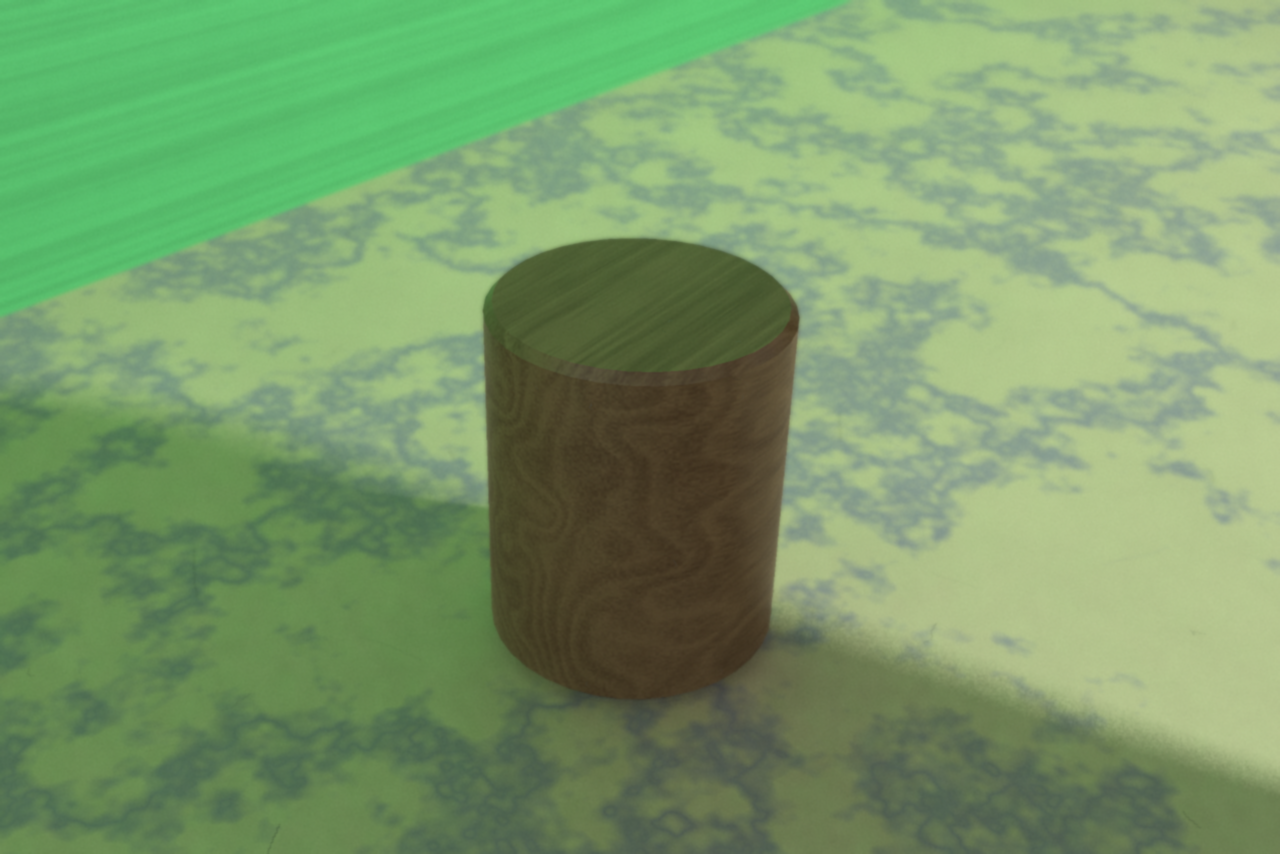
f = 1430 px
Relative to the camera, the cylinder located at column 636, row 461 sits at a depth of 20 centimeters.
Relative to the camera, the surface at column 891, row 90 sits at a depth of 49 centimeters.
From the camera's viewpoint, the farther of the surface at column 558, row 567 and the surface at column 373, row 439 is the surface at column 373, row 439.
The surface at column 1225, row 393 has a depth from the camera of 32 centimeters.
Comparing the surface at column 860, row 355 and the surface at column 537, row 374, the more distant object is the surface at column 860, row 355.
